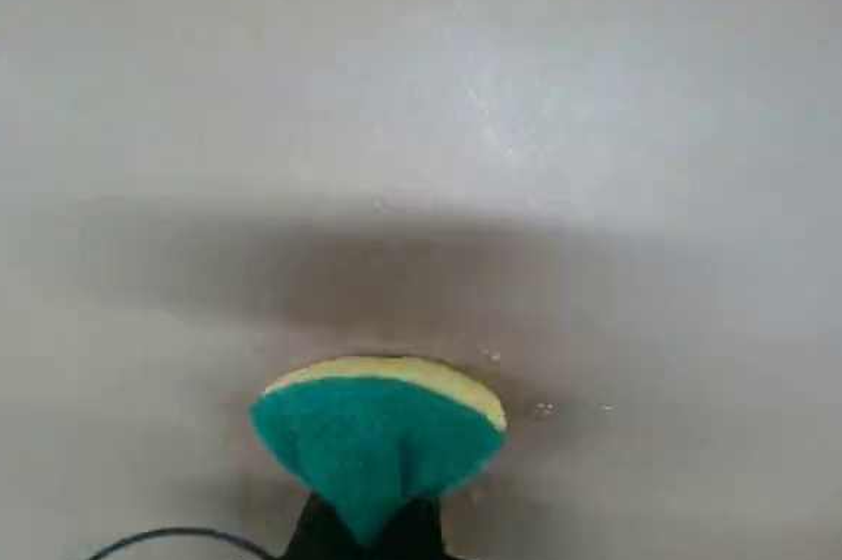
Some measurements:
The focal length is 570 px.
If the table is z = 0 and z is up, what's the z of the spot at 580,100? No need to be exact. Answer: 0 centimetres.
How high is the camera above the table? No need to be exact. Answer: 16 centimetres.
